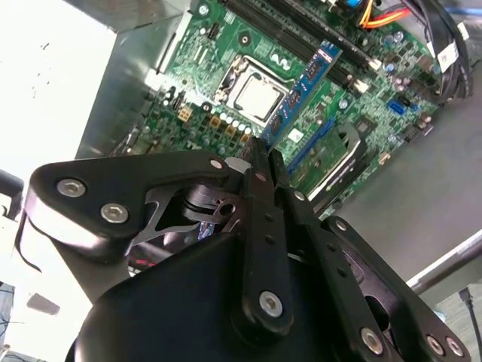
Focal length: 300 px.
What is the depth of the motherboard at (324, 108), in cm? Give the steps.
Physical size ≈ 26.0 cm
Edge pixels: (165, 56), (415, 138)
Size in pixels = √((415 - 165)² + (138 - 56)²) = 263 px
Depth = focal length · physical size / size in pixels = 300 · 26.0 / 263 = 29.7 cm
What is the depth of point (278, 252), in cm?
8.2
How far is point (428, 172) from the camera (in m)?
0.27
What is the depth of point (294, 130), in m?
0.31
